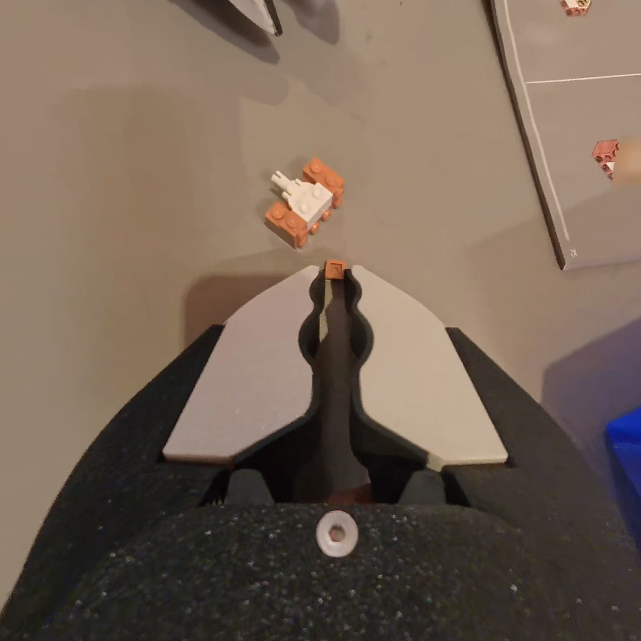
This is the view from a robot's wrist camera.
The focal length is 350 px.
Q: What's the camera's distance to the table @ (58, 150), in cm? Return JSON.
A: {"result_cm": 15.1}
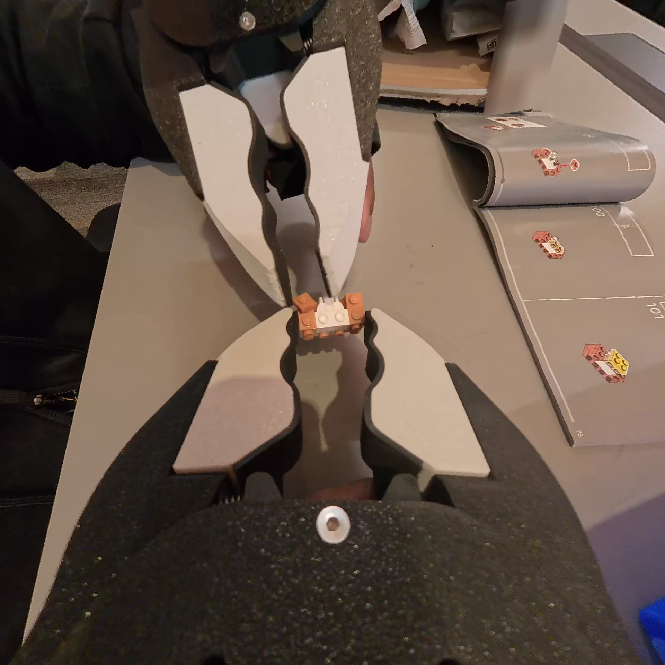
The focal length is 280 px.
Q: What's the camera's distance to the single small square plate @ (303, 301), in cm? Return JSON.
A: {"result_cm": 13.1}
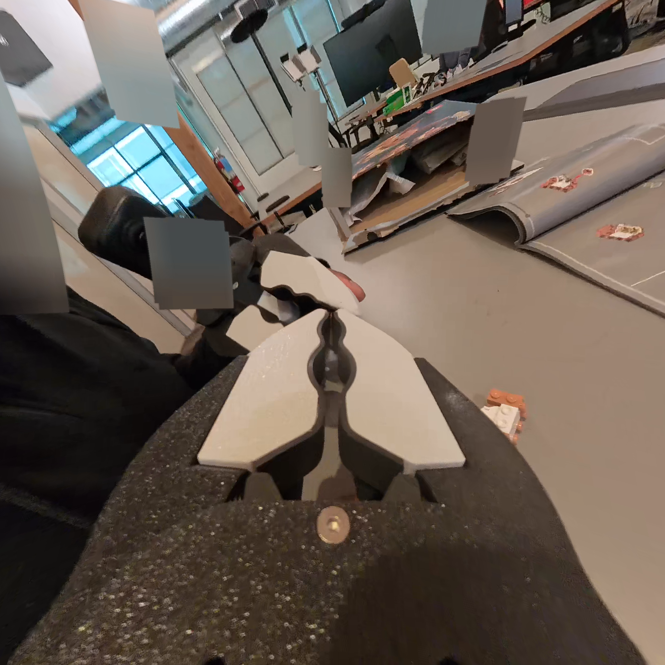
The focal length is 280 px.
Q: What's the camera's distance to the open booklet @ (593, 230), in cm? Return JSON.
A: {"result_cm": 22.0}
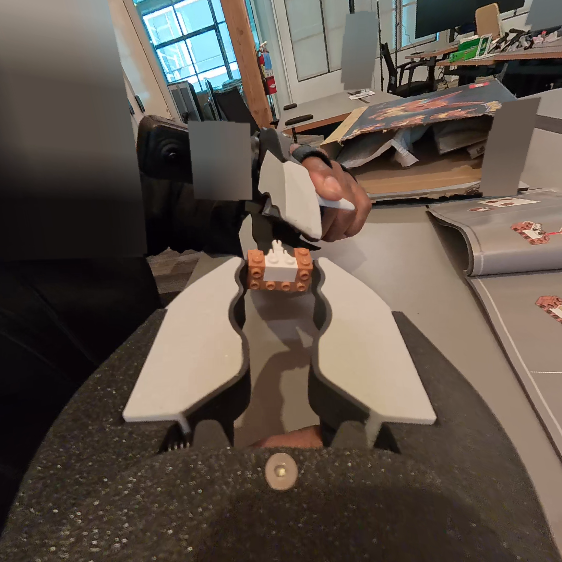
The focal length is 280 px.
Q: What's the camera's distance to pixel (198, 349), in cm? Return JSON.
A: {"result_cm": 7.8}
